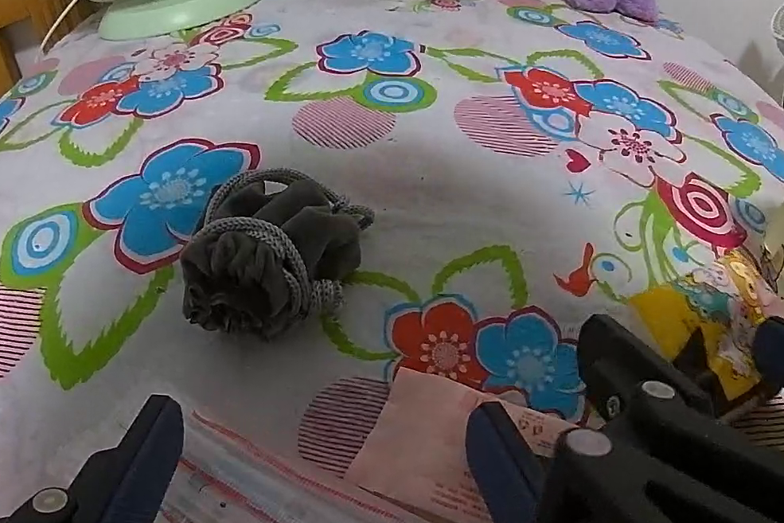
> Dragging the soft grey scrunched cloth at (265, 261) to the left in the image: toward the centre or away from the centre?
Away from the centre.
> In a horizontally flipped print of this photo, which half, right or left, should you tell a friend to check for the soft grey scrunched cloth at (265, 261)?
Right.
